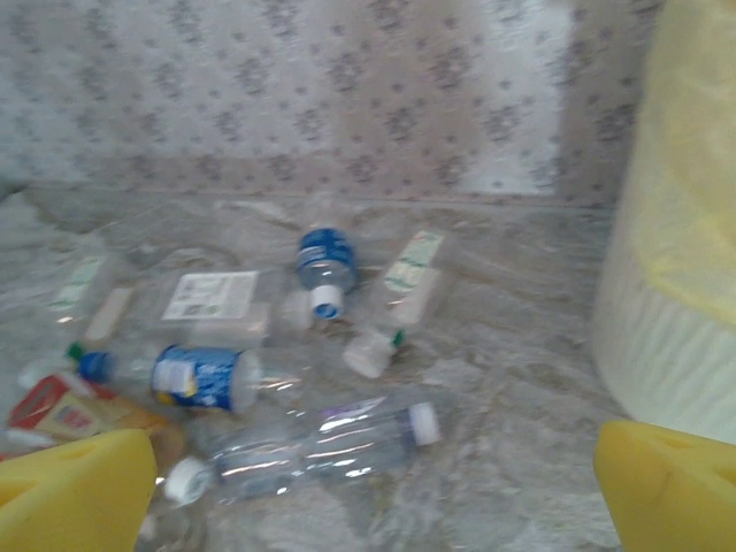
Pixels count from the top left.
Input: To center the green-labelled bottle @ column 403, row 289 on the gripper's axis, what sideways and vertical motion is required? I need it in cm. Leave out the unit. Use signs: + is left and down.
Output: [-3.1, 11.7]
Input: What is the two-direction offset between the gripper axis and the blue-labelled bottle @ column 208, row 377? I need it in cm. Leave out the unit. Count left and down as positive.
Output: [13.9, 17.2]
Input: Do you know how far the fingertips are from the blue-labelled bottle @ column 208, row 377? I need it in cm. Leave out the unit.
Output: 32.9
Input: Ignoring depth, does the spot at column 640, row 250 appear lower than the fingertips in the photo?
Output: no
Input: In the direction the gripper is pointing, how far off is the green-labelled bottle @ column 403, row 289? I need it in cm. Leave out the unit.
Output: 30.4
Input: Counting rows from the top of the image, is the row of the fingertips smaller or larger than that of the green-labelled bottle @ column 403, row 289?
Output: larger
